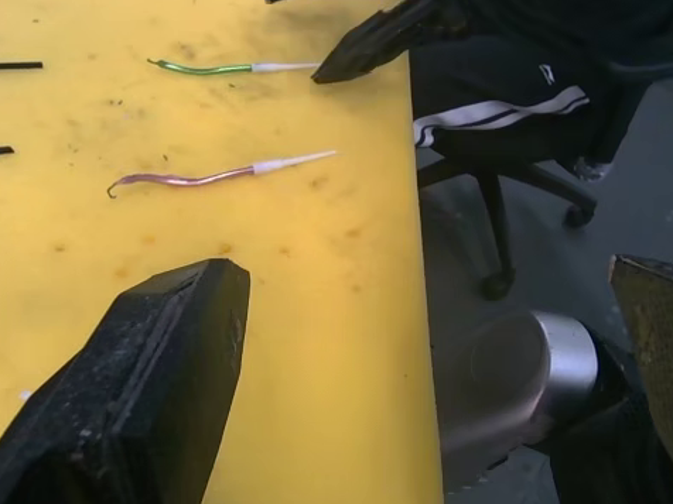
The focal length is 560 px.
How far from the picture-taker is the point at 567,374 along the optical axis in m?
0.358

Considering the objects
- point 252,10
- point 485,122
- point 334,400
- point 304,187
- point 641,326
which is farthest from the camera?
point 485,122

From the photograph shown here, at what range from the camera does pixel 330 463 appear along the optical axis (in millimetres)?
188

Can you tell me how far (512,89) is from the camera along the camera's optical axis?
77.0cm

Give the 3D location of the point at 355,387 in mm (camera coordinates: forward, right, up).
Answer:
(208, 7, -50)

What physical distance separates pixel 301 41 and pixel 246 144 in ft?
0.357

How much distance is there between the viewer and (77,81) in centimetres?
30.2

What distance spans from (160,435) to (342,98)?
11.12 inches

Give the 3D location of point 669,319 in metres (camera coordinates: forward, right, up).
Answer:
(0.082, 0.051, -0.010)

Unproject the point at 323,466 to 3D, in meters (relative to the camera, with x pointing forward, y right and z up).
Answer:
(0.187, -0.004, -0.071)

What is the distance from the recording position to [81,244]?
0.764 ft

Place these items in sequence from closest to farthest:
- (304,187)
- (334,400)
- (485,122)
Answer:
(334,400), (304,187), (485,122)

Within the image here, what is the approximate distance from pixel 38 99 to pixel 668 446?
30.7 centimetres

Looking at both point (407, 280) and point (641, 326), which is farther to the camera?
point (407, 280)

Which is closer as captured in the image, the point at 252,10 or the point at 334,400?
the point at 334,400

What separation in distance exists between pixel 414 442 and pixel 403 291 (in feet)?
0.217

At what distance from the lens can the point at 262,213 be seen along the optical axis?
0.258 m

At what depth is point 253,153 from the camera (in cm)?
28.3

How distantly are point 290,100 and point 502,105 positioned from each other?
0.565m

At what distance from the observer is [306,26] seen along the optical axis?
14.47 inches

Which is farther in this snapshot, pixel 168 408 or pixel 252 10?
pixel 252 10

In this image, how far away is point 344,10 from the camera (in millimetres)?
388
